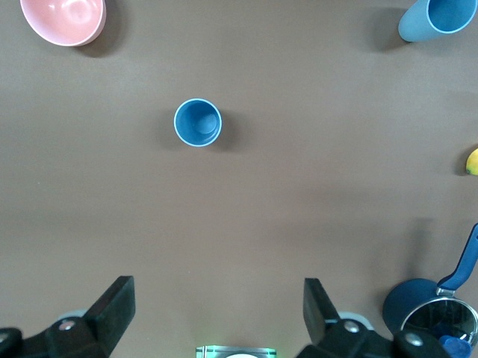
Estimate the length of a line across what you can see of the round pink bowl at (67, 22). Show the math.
True size ≈ 12.5 cm
Edge pixels: (28, 23), (104, 23)
Apparent size = 104 - 28 = 76 px
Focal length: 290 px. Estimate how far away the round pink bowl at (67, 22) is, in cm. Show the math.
Distance = focal length * true size / apparent size = 290 * 12.5 / 76 = 47.7 cm
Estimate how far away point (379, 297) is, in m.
0.67
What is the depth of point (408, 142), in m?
0.59
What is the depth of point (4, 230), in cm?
62.5
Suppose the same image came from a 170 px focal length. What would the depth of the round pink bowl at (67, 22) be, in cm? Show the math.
Distance = focal length * true size / apparent size = 170 * 12.5 / 76 = 28.0 cm
